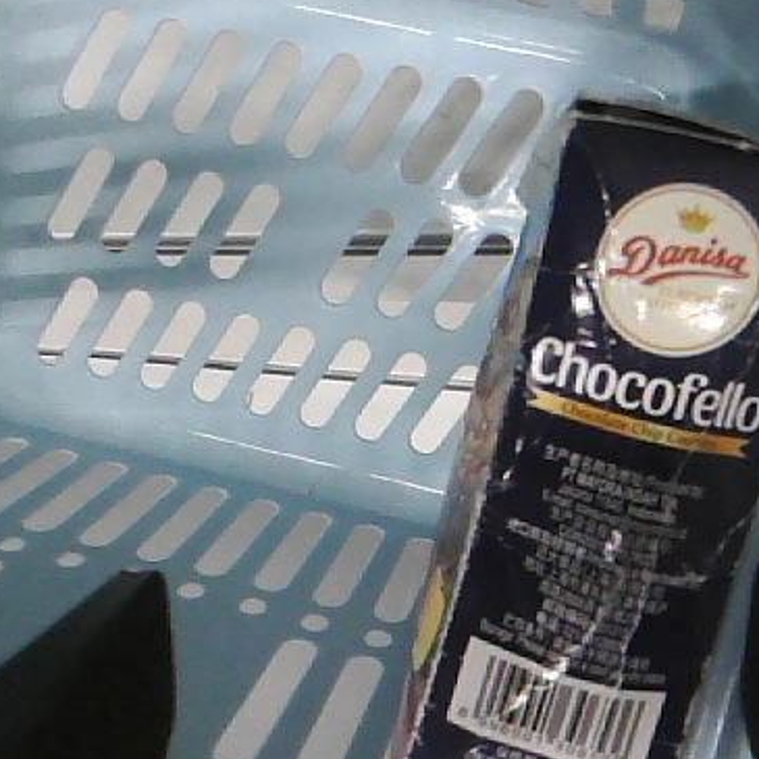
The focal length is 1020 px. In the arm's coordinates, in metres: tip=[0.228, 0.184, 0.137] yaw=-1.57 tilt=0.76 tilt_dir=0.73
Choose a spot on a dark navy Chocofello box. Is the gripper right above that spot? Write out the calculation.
Dark navy Chocofello box: pixel (641, 522)
Spot straight below the gripper: (550, 631)
Offset right in the image ≈ 0.014 m
Offset up in the image ≈ 0.015 m
Image right, in the arm's axes = (cos(yaw), sin(yaw)) = (cos(-1.57), sin(-1.57)) = (0.001, -1.000)
Image up, in the arm's axes = (-sin(yaw), cos(yaw)) = (1.000, 0.001)
Move = offset right × image right + offset up × image up = 0.014 × (0.001, -1.000) + 0.015 × (1.000, 0.001) = (0.015, -0.014) m
Target = tip + move = (0.228, 0.184) + (0.015, -0.014) = (0.243, 0.170) m
Length of the move = √(0.015² + (-0.014)²) = 0.021 m
Lined up (within 0.02 m)? 0.021 ≥ 0.02, so no
